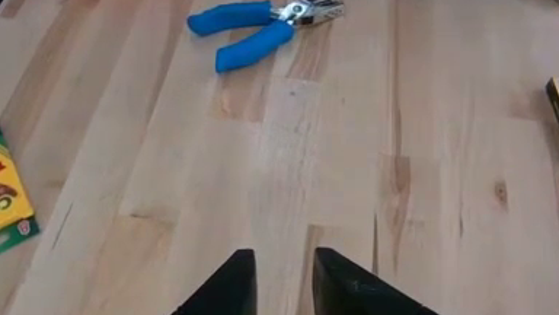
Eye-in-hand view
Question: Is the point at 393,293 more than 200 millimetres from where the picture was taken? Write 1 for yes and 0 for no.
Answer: 0

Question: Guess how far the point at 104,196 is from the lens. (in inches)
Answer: 13.1 inches

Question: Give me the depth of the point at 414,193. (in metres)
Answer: 0.337 metres

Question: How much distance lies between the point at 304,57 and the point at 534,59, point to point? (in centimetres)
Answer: 18.9 centimetres

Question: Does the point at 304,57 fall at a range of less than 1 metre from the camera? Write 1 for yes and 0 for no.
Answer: 1

